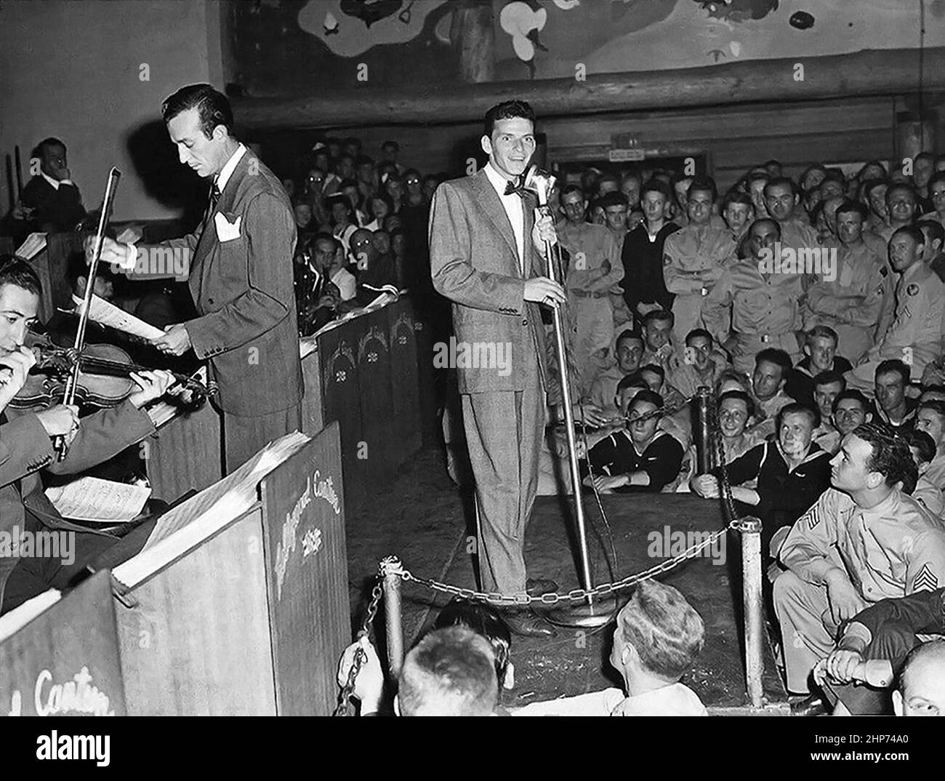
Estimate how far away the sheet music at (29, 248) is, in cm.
621.7
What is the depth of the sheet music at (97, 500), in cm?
365.4
